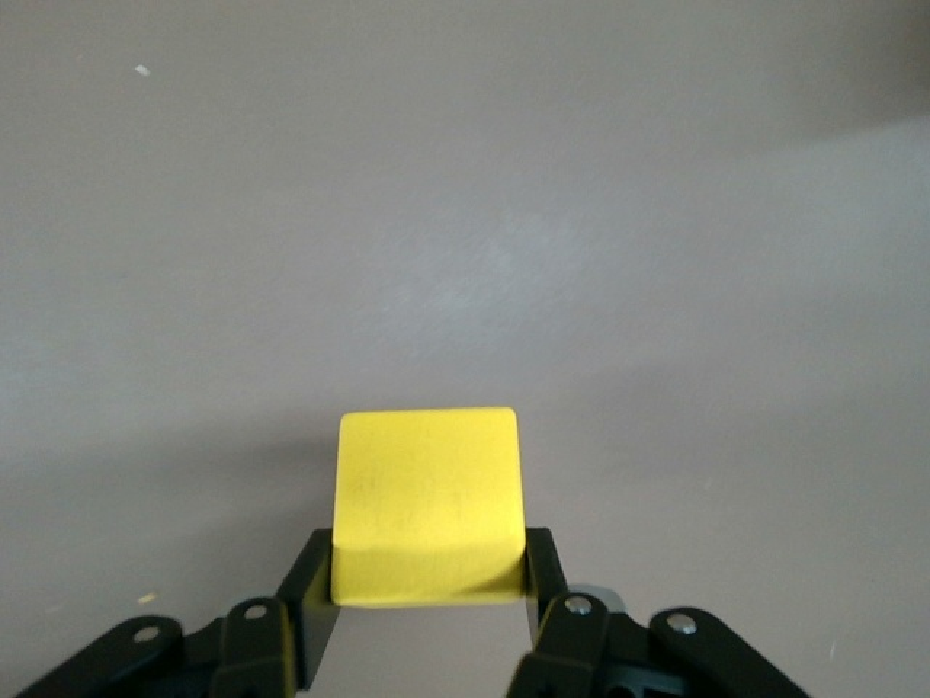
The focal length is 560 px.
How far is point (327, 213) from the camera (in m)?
0.296
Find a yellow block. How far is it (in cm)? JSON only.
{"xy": [427, 527], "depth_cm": 14.0}
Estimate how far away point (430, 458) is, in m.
0.147
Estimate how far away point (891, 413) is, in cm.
33.1
